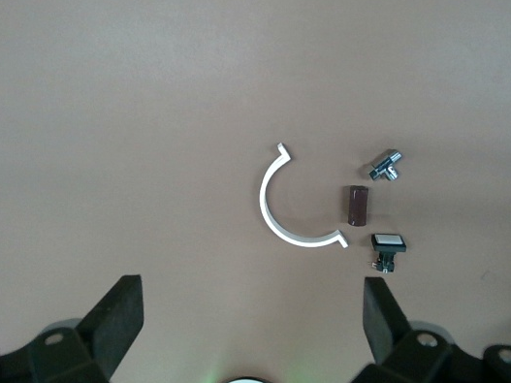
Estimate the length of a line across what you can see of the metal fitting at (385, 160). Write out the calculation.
Real size ≈ 4.3 cm
Opposite edges: (383, 176), (388, 150)
Size in the image = sqrt((388 - 383)^2 + (176 - 150)^2) = 26 px
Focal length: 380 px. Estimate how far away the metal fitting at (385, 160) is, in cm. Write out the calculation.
Depth = focal length * real size / size in the image = 380 * 4.3 / 26 = 62.8 cm
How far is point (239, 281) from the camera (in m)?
0.660
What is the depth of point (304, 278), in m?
0.652
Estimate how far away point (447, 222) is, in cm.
62.1
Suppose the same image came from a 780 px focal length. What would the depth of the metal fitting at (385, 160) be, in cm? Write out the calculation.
Depth = focal length * real size / size in the image = 780 * 4.3 / 26 = 129.0 cm
